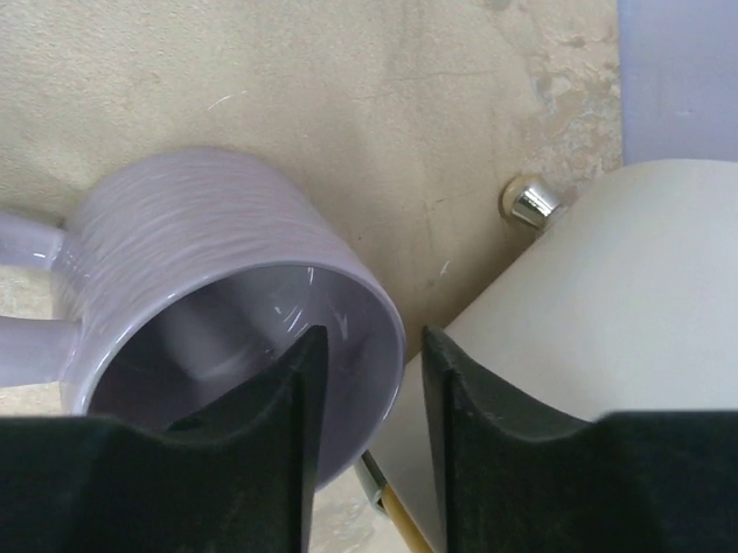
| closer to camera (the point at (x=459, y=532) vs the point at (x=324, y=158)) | The point at (x=459, y=532). |
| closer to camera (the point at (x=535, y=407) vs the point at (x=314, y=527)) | The point at (x=535, y=407). |
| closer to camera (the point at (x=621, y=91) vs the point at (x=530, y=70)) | The point at (x=530, y=70). |
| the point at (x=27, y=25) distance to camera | 0.131 m. |
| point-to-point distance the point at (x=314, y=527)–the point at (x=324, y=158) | 0.251 m. |
